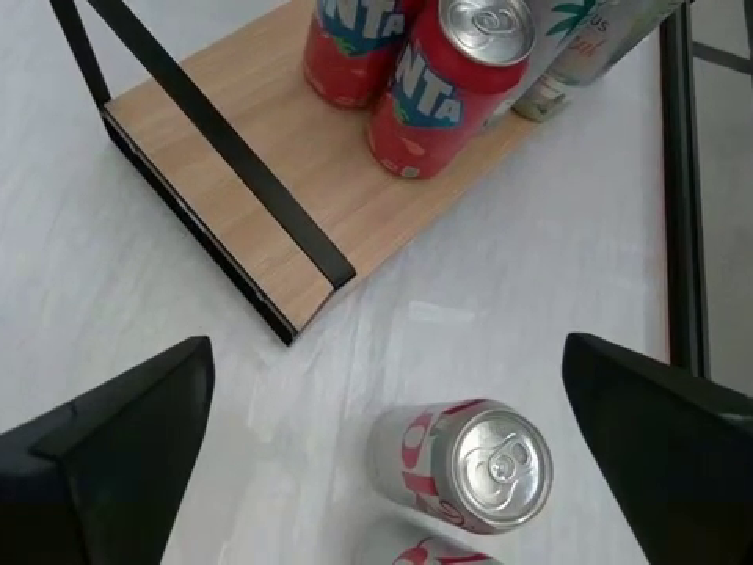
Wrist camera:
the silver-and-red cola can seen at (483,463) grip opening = 68 mm
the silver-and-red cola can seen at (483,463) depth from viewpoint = 246 mm
